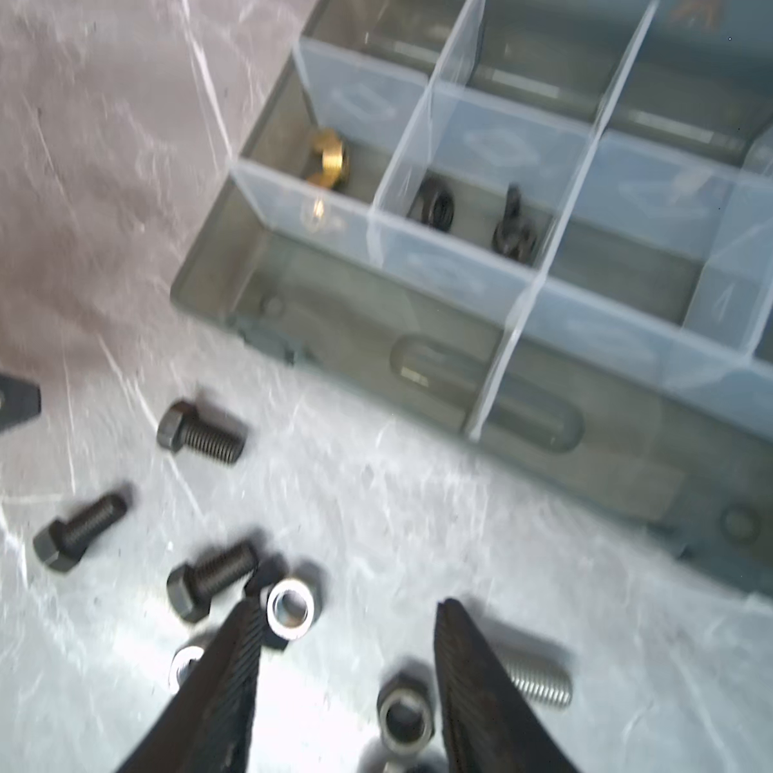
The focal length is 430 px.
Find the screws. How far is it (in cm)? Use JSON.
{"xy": [200, 435], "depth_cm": 22.0}
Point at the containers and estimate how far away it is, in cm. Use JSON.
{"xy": [330, 314], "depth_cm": 23.7}
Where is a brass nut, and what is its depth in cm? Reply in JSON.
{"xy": [327, 156], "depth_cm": 23.5}
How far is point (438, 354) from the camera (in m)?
0.22
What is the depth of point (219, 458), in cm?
22.0
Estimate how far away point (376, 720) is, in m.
0.20
